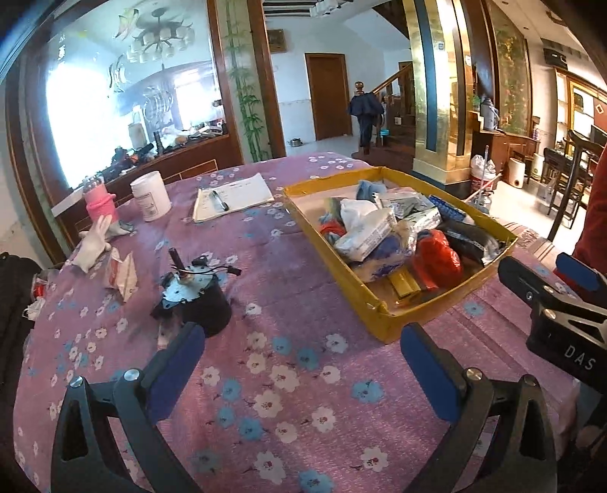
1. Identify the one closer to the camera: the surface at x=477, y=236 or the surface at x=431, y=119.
The surface at x=477, y=236 sits closer.
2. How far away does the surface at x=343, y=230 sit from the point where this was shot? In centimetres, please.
The camera is 29.0cm from the surface at x=343, y=230.
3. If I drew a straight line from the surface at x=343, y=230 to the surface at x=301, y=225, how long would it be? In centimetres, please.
It's about 7.4cm.
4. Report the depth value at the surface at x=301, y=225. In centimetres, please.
34.0cm from the camera.
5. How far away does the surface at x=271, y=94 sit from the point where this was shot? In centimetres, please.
107.4cm or so.
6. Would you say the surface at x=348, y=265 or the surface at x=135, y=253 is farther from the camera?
The surface at x=135, y=253 is further away.
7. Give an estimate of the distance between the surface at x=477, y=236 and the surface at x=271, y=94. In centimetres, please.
roughly 129.2cm
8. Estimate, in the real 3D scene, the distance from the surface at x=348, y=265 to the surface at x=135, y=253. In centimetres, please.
They're about 40.4cm apart.
